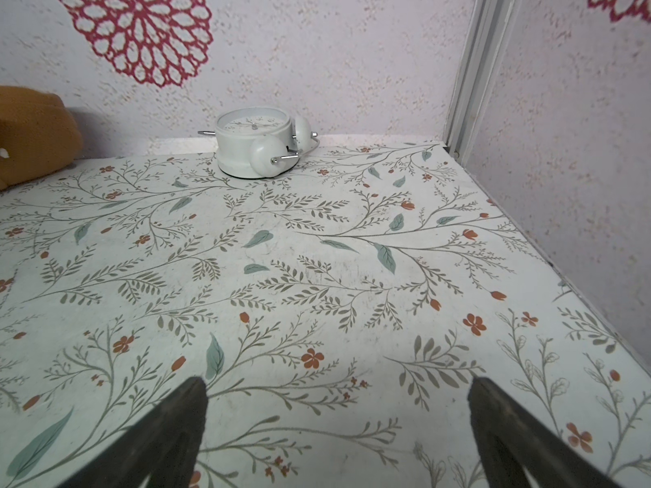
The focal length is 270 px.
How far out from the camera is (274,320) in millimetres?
220

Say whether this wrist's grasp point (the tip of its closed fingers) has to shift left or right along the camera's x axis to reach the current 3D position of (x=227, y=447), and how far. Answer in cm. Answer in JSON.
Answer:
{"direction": "left", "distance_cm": 6.2}

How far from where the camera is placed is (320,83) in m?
0.421

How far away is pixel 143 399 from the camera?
0.601 ft

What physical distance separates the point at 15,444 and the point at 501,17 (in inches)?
24.01

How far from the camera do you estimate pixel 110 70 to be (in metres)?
0.389

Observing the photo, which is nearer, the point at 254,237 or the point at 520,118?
the point at 254,237

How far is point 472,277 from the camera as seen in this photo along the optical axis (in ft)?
0.797

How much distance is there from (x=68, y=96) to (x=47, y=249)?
250 millimetres

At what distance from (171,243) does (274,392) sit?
18.5 centimetres

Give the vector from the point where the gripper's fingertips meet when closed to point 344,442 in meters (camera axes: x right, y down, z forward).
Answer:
(0.006, 0.059, 0.065)

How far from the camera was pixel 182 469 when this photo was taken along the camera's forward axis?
86mm

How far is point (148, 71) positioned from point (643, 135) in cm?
56.9

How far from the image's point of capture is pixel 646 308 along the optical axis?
22.7 centimetres

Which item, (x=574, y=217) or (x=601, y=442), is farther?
(x=574, y=217)

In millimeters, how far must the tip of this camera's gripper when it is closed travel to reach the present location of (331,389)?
94

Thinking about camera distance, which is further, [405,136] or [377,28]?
[405,136]

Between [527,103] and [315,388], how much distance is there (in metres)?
0.401

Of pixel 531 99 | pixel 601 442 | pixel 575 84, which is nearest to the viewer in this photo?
pixel 601 442

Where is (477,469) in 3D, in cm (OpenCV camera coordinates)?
(8.4, 11.6, 14.9)

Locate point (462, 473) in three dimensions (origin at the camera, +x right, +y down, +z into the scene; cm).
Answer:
(7.6, 11.8, 14.8)

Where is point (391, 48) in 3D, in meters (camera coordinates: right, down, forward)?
(0.099, -0.272, 0.398)

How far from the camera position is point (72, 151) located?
38.2cm

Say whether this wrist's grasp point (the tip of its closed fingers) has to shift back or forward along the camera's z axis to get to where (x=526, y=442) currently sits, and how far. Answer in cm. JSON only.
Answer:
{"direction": "back", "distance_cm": 2.8}

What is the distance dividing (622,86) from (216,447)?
1.370 ft

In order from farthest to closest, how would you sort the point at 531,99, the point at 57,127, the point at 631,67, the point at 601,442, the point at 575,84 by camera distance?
1. the point at 57,127
2. the point at 531,99
3. the point at 575,84
4. the point at 631,67
5. the point at 601,442

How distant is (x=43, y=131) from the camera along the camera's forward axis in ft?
1.107
